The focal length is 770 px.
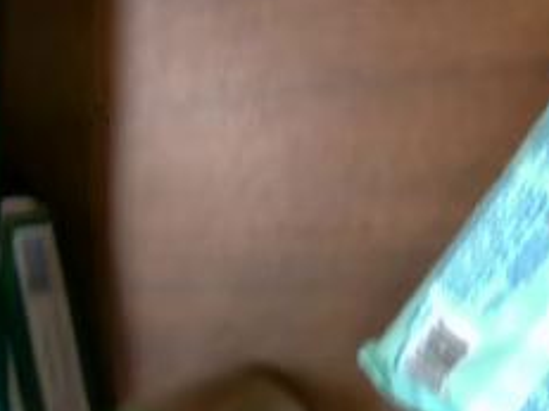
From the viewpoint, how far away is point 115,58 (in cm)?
30.4

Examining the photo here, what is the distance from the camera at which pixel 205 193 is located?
11.42 inches

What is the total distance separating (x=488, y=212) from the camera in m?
0.218

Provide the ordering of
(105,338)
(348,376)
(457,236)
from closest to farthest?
(457,236) < (348,376) < (105,338)

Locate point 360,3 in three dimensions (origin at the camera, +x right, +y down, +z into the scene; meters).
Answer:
(0.029, -0.066, 0.255)

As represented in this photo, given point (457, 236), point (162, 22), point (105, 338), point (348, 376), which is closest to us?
point (457, 236)

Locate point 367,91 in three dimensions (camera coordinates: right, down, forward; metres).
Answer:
(0.031, -0.038, 0.257)

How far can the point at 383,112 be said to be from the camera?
25.5cm

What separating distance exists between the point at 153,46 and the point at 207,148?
4.4cm

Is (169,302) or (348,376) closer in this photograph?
(348,376)

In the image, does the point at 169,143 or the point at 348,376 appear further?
the point at 169,143

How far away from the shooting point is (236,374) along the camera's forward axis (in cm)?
28.5

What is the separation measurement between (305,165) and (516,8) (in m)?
0.087

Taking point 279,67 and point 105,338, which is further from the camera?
point 105,338

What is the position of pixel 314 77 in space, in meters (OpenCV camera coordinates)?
(0.015, -0.043, 0.265)

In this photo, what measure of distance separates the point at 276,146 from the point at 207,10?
55mm

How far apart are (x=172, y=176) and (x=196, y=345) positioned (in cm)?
6.5

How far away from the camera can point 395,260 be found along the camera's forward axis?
257 mm

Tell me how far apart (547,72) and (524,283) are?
6.6 centimetres

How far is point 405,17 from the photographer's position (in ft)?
0.815

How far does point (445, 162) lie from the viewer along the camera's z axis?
24.6cm

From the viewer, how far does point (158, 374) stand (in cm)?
30.8

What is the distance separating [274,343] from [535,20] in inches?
5.60
